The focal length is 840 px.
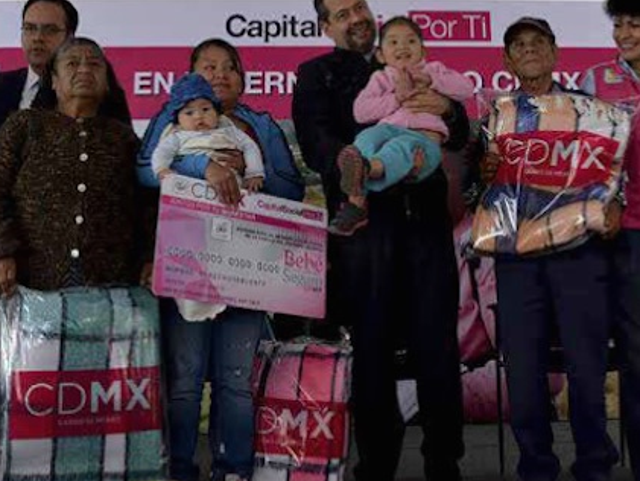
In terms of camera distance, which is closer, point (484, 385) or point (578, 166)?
point (578, 166)

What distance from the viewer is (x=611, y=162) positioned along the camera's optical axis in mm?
2469

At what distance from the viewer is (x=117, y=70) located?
3524mm

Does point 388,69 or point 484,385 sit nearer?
point 388,69

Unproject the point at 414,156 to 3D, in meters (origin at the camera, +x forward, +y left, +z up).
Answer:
(2.36, -0.27, 0.24)

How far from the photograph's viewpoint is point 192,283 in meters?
2.37

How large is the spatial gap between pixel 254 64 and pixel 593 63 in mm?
1454

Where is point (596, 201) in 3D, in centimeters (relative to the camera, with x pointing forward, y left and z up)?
(243, -81, 11)

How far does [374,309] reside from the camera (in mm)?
2416

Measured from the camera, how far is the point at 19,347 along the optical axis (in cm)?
225

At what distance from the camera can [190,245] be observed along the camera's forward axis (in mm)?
2392

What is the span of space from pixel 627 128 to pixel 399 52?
72 cm

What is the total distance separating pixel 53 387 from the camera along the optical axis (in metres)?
2.24

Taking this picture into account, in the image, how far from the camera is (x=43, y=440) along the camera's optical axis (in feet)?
7.31

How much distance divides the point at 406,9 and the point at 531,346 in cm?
170

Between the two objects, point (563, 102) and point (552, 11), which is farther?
point (552, 11)

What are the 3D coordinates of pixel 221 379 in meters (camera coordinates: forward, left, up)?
(2.41, 0.28, -0.40)

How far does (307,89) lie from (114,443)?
1.19 metres

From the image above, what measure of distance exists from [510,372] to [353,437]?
1.85 feet

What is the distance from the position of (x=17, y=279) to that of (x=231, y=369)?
0.65 meters

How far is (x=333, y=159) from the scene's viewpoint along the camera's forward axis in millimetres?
2488
